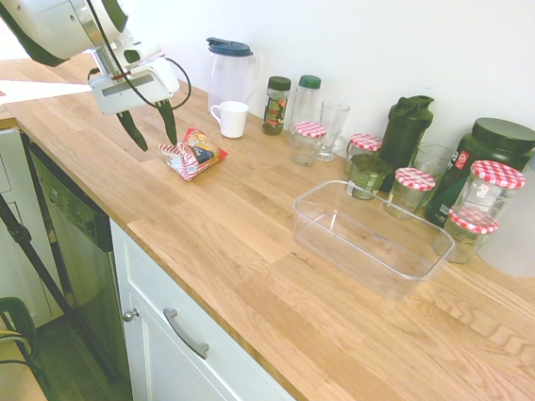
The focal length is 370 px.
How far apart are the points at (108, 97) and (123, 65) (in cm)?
10.5
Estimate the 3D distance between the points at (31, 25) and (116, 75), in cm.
18.5
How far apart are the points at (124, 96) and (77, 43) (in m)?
0.162
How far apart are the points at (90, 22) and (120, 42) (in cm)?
10.6
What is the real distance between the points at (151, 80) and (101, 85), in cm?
12.7
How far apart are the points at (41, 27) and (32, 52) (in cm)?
4.2
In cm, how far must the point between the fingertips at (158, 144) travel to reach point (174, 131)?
5.5
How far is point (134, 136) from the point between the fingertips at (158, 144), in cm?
5.8
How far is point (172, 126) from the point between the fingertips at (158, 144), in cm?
6.2
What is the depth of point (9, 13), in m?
0.513
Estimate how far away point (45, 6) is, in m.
0.575
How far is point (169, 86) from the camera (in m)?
0.713
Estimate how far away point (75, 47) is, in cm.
61.5
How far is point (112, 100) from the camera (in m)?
0.782
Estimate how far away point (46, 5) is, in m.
0.575
